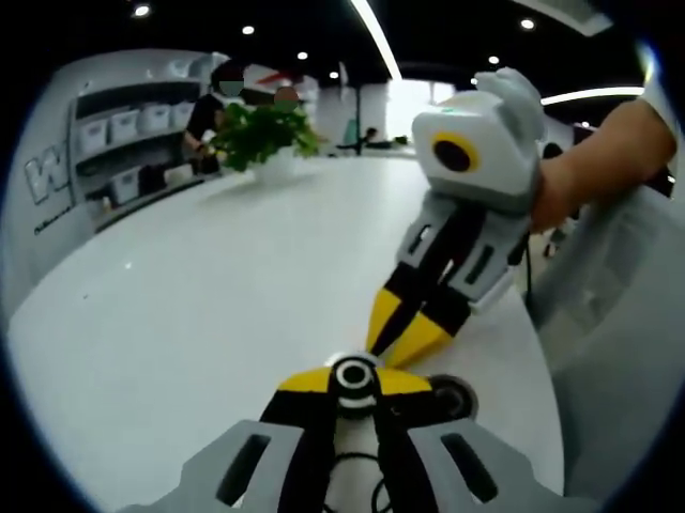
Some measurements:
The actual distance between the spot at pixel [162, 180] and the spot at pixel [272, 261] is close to 87.3 inches.
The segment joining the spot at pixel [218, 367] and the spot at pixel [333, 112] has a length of 205.7 inches.
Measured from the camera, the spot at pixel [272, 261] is 10.8 inches away.
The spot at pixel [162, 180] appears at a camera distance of 59.0 inches.
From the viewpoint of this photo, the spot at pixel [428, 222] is 6.1 inches away.
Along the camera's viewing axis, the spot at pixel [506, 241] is 4.2 inches out.
